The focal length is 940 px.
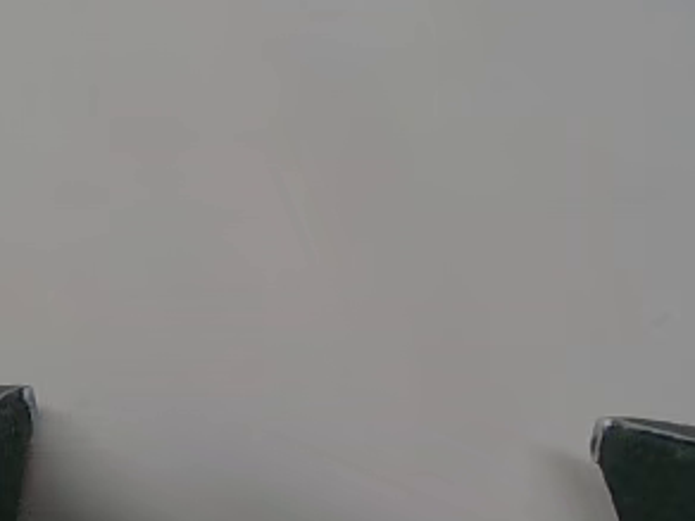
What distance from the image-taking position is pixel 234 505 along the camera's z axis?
0.099 metres

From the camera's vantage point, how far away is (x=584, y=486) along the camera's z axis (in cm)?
11.0

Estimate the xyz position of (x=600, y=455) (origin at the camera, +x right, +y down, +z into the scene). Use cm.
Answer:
(2.7, 2.1, 10.1)

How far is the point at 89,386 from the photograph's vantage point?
106 millimetres

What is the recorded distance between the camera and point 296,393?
0.365ft

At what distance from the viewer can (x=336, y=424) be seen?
109 mm

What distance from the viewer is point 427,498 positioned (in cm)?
10.4

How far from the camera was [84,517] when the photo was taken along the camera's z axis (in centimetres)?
9.4

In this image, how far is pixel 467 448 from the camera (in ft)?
0.362

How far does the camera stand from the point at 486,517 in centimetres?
10.4
